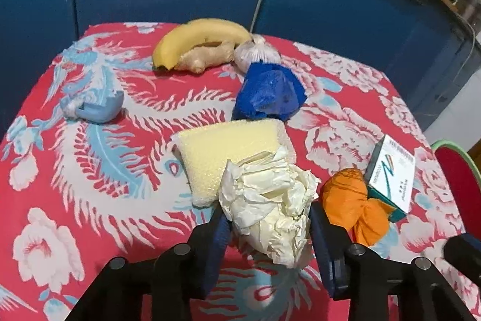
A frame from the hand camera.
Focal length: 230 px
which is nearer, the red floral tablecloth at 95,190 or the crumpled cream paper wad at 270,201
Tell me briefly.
The crumpled cream paper wad.

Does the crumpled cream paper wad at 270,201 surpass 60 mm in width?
nope

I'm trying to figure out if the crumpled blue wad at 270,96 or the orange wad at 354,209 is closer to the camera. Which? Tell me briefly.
The orange wad.

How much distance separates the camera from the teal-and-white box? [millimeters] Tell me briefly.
About 188 mm.

